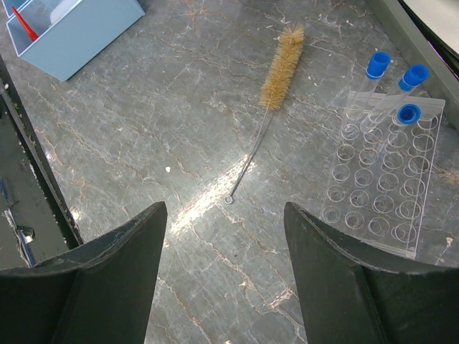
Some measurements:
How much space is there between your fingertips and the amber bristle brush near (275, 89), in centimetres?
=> 19.3 cm
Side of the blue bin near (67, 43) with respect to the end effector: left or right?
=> left
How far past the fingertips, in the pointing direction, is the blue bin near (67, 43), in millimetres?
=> 305 mm
